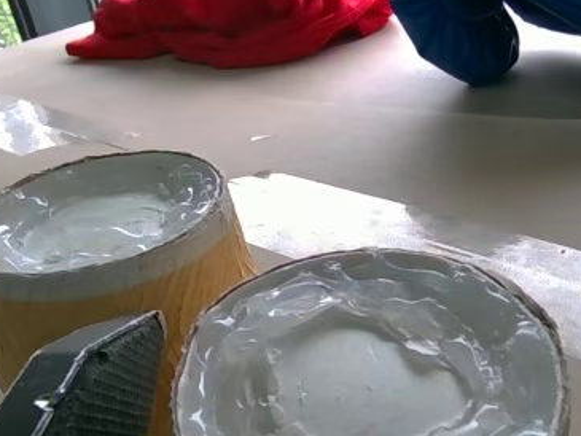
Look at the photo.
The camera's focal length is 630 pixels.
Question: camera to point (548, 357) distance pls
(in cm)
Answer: 8.4

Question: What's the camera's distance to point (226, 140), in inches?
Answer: 14.8

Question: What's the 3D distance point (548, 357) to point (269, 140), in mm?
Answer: 294

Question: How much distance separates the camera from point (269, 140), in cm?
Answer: 36.7

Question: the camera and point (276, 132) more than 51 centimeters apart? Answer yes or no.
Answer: No.

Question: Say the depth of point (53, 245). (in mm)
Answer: 127

